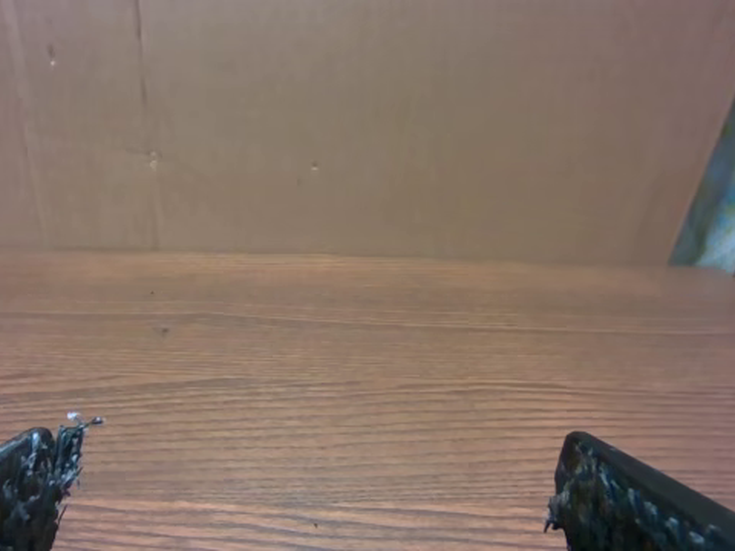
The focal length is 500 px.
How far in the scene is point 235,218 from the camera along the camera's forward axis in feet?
1.983

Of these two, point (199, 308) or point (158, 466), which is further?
point (199, 308)

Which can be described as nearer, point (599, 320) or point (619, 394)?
point (619, 394)

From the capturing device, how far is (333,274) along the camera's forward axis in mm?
584

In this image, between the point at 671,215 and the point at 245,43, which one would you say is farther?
the point at 671,215

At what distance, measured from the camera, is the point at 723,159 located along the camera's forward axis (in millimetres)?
638

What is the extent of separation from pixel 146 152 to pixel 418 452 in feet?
1.480

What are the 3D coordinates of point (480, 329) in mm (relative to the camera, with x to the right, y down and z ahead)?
(108, 53, 498)

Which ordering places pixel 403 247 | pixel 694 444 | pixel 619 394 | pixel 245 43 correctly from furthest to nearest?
pixel 403 247 > pixel 245 43 > pixel 619 394 > pixel 694 444

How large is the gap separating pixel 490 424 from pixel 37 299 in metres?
0.449

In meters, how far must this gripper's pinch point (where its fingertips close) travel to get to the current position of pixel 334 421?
0.278

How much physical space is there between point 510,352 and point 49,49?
0.571m

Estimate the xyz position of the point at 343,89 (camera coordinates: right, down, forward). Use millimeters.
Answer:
(-27, -209, 557)

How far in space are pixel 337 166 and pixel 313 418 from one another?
1.075ft

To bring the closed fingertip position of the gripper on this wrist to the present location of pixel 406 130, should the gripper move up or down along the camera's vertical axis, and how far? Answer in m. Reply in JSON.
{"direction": "up", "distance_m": 0.202}

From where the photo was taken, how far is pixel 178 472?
306 mm

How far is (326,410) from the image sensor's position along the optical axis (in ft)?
1.220

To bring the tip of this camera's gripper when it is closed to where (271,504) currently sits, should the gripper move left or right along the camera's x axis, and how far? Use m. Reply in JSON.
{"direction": "left", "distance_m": 0.048}

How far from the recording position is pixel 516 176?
0.620 m

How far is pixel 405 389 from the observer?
40.3cm

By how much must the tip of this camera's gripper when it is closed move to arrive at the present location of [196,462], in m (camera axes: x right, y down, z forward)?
(-0.101, 0.088, 0.220)

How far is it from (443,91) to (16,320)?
0.505 meters

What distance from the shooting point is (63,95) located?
524 millimetres

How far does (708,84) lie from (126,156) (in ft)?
2.207

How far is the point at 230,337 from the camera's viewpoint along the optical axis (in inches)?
17.57

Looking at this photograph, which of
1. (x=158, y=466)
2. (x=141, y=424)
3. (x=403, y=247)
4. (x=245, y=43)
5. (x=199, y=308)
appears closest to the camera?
(x=158, y=466)

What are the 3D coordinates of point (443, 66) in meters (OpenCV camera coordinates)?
(0.083, -0.231, 0.558)
